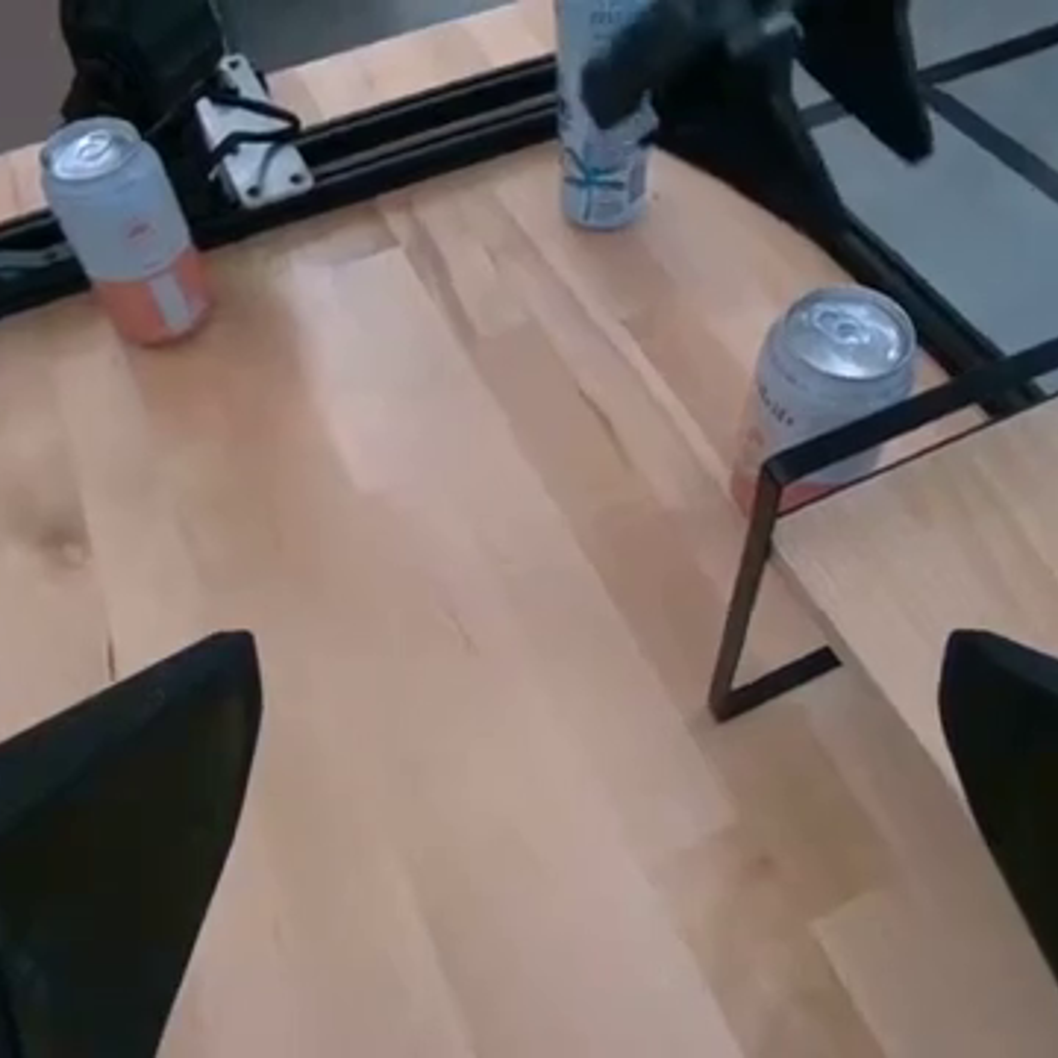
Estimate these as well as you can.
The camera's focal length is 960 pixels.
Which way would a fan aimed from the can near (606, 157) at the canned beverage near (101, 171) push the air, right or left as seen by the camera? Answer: Left.
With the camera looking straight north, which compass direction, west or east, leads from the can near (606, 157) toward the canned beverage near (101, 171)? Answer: West.
